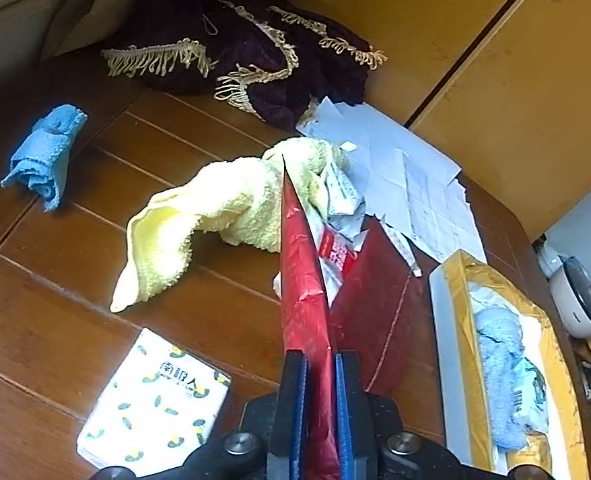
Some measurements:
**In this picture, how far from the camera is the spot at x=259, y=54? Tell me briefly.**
The spot at x=259, y=54 sits about 434 mm away.

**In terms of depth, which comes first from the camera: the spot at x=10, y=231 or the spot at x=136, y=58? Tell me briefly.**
The spot at x=10, y=231 is closer to the camera.

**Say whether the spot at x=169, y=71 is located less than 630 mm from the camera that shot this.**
Yes

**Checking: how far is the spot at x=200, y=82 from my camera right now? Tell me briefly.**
About 402 mm.

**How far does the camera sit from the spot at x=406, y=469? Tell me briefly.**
Maybe 72 mm.

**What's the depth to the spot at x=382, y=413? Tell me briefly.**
92 mm.

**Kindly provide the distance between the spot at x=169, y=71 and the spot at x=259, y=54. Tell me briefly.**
Looks like 108 mm.

